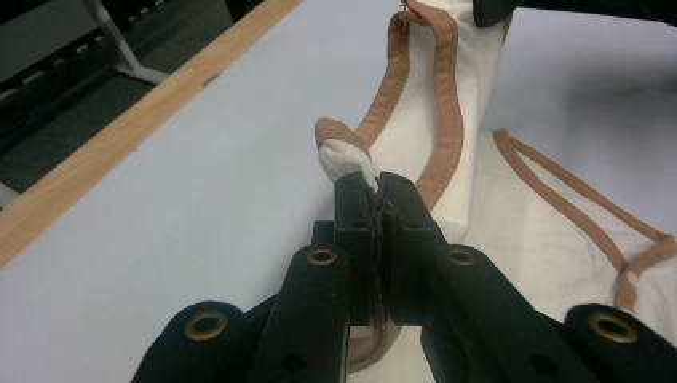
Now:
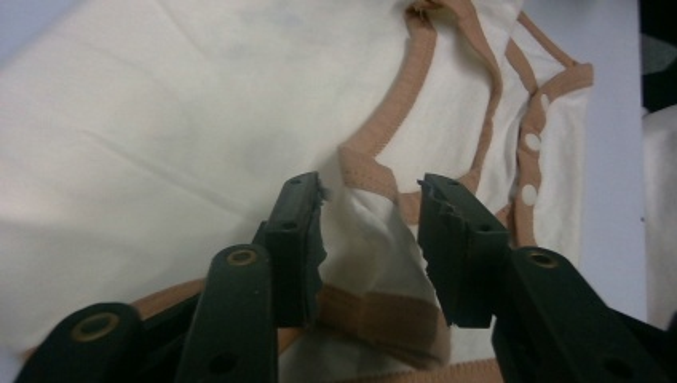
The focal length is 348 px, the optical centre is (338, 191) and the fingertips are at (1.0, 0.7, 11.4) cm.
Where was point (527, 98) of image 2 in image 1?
[617, 275]
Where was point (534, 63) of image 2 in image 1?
[617, 239]
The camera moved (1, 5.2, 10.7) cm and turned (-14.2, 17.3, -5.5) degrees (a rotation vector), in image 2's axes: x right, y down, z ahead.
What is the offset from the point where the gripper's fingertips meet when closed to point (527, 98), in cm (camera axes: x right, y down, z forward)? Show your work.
Same point in image 1: (617, 275)
Lens distortion: small
Corrected for the turn = (617, 275) rotated by (14.2, -17.3, 5.5) degrees = (465, 197)
Shift in y = 197 - 98 = 99 px
Pixels from centre = 197 - 191 = 6 px
Depth = (focal length × move down - pixels from centre × move ahead) / shift = (348 × 5.2 - 6 × 10.7) / 99 = (1809.6 - 64.2) / 99 = 1745.4 / 99 = 17.6 cm
Right of the camera = (x - centre x) × depth / focal length = (527 - 338) × 17.6 / 348 = 9.6 cm
Down from the camera = (y - centre y) × depth / focal length = (98 - 191) × 17.6 / 348 = -4.7 cm
From the fingertips = (right, down, depth) - fingertips = (9.6, -4.7, 17.6) - (1.0, 0.7, 11.4) = (8.6, -5.4, 6.2) cm
Between the fingers? no
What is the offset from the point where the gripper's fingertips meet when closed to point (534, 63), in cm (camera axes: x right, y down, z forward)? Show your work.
Same point in image 1: (617, 239)
Lens distortion: small
Corrected for the turn = (617, 239) rotated by (14.2, -17.3, 5.5) degrees = (472, 169)
Shift in y = 169 - 63 = 106 px
Pixels from centre = 169 - 191 = -22 px
Depth = (focal length × move down - pixels from centre × move ahead) / shift = (348 × 5.2 - (-22) × 10.7) / 106 = (1809.6 - (-235.4)) / 106 = 2045 / 106 = 19.3 cm
Right of the camera ≈ 11.0 cm
Down from the camera ≈ -7.2 cm
From the fingertips = (right, down, depth) - fingertips = (11.0, -7.2, 19.3) - (1.0, 0.7, 11.4) = (10.0, -7.9, 7.9) cm
Between the fingers? no
